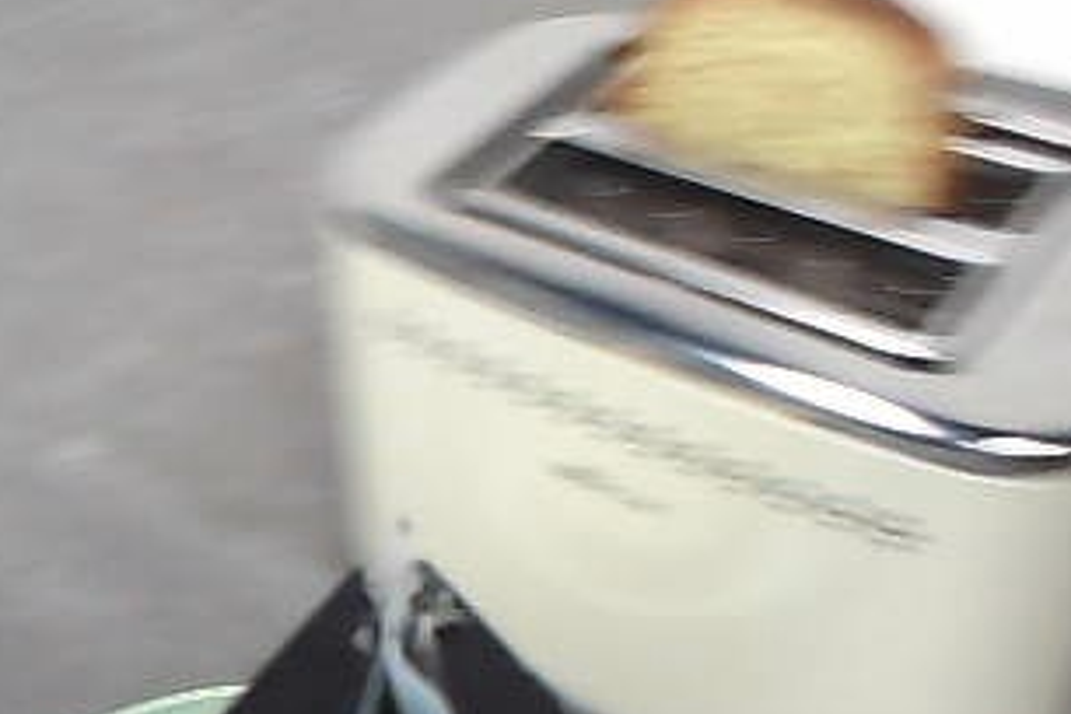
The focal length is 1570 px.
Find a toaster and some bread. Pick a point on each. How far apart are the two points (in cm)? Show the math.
Toaster: pixel (782, 467), depth ≈ 39.5 cm
Bread: pixel (799, 78), depth ≈ 45.4 cm
Gap in the image plane ≈ 10.7 cm
Depth gap = 45.4 − 39.5 = 5.9 cm
Total distance = √(gap in the image plane² + depth gap²) = √(10.7² + 5.9²) = 12.2 cm
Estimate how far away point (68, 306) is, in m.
0.734
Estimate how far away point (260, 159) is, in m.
0.824
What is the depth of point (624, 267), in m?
0.422
